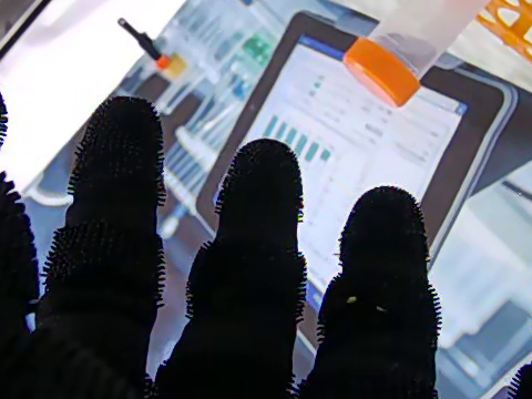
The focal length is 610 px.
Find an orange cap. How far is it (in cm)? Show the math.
Position in the image: (381, 72)
Opposite edges: (350, 47), (412, 96)
Span in the image = √((412 − 350)² + (96 − 47)²) = 79 px
True span ≈ 3.3 cm
Distance from the camera = focal length × true span / span in the image = 610 × 3.3 / 79 = 25.5 cm
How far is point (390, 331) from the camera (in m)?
0.12
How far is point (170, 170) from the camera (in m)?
1.00
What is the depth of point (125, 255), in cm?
12.3
